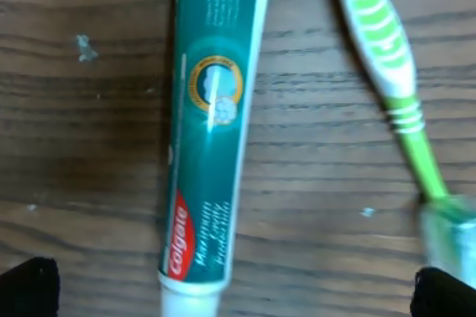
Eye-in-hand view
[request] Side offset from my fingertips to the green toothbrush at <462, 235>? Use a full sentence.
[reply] The left-right offset of the green toothbrush at <462, 235> with respect to the end effector is 68 millimeters to the right.
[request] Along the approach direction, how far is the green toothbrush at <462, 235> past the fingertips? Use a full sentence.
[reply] For the fingertips to be even with the green toothbrush at <462, 235>, the arm must advance 22 millimeters.
